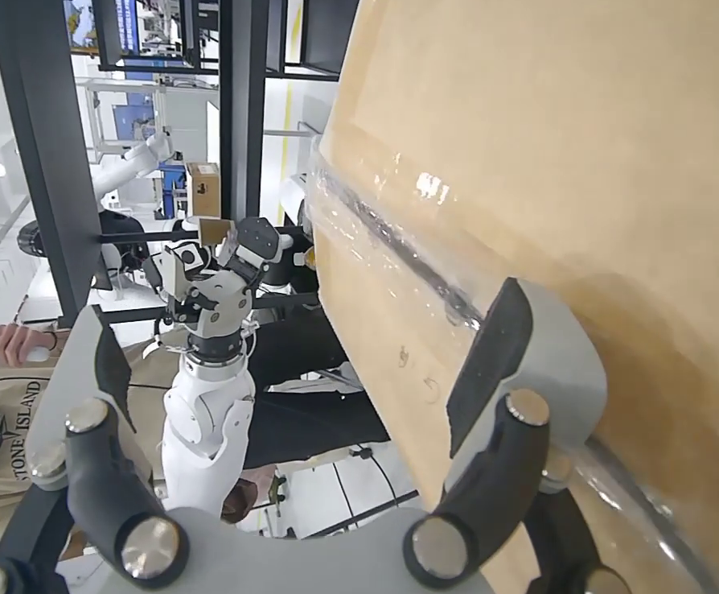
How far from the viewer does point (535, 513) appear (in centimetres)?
8.5

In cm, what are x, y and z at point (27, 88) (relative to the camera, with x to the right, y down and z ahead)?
(-45.0, -27.8, 44.7)

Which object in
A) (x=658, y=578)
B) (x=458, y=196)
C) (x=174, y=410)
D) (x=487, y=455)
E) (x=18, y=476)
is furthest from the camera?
(x=18, y=476)

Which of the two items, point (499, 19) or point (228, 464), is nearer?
point (499, 19)

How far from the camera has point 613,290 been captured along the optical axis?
0.359 feet

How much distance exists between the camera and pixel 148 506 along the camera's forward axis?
6.3 cm

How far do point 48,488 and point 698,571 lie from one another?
0.470 feet

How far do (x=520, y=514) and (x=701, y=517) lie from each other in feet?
0.198

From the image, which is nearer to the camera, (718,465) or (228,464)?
(718,465)

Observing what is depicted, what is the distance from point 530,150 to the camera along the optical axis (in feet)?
0.411

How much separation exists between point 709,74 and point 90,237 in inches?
36.39

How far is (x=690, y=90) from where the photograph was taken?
85mm

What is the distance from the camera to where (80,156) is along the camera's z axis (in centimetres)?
67.7

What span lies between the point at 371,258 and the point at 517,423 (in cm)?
15.5

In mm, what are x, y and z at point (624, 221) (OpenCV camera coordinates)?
(68, -19, 104)

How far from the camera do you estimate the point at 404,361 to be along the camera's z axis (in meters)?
0.210

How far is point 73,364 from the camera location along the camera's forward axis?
3.42 inches
